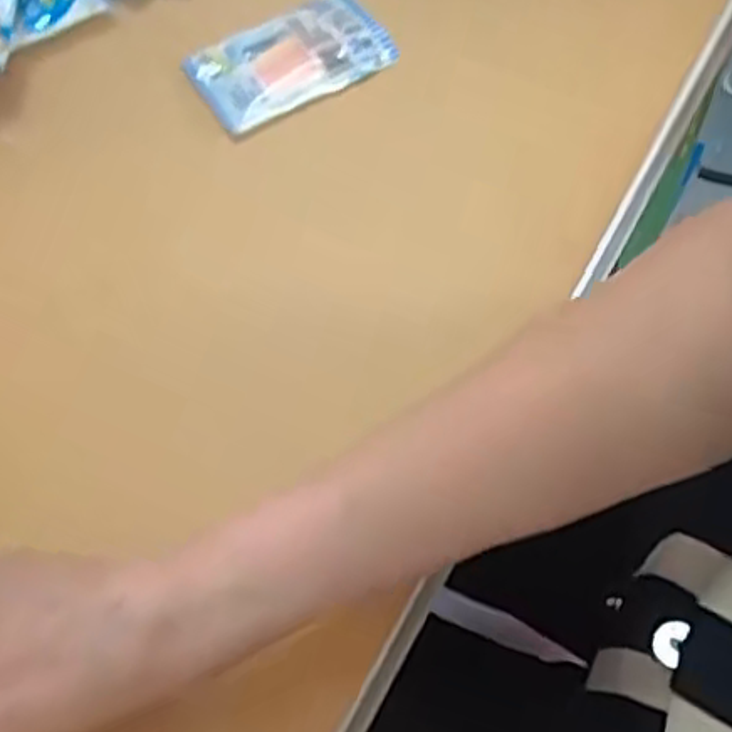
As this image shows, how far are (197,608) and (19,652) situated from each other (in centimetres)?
5.5

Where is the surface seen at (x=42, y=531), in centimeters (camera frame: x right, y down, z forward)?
(-13.7, 7.1, 44.0)

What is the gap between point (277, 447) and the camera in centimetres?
48.1

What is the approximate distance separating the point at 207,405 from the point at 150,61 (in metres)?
0.202

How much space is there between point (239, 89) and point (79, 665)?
32.2cm

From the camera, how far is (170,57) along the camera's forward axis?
54.7cm

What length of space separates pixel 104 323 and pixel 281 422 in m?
0.097

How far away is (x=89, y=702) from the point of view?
1.022 feet

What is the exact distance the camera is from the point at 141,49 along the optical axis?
0.548m

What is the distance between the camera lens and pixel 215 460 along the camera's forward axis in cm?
47.2

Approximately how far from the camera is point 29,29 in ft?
1.825

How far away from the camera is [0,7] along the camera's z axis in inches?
21.54

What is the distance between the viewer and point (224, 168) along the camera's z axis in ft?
1.663

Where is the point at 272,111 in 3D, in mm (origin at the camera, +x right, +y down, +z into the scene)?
(-47, -133, 513)

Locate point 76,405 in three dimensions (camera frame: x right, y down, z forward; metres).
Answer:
(-0.132, 0.018, 0.467)

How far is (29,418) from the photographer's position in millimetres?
471

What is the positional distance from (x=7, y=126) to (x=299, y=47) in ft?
0.516
